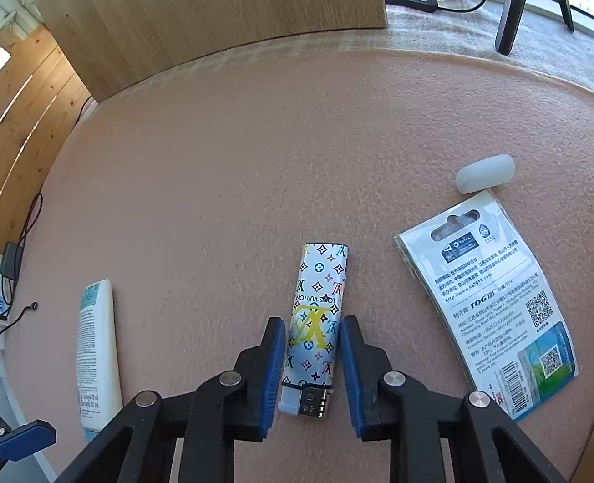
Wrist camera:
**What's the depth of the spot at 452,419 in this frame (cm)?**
Approximately 5.9 centimetres.

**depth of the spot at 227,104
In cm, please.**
Estimated at 22.3 centimetres.

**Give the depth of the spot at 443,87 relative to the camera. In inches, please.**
Roughly 6.1 inches.

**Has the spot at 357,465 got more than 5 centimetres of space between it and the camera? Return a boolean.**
True

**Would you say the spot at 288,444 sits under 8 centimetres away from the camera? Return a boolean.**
False

